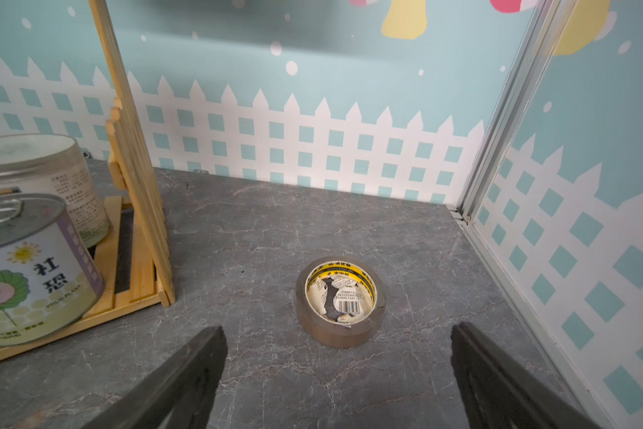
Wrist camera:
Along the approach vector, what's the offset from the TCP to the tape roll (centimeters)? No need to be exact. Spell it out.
fourteen centimetres
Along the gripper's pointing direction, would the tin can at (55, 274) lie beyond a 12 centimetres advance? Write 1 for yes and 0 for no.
0
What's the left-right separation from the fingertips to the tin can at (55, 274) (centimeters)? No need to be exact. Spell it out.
left twenty-two centimetres
